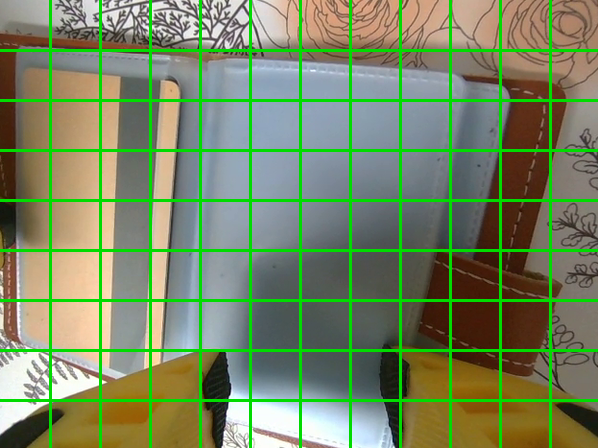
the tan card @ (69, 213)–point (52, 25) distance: 59 millimetres
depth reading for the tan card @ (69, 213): 110 millimetres
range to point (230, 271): 97 millimetres
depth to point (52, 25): 115 millimetres
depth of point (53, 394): 140 millimetres
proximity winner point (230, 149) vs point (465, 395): Point (465, 395)
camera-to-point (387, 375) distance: 89 millimetres
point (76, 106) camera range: 103 millimetres
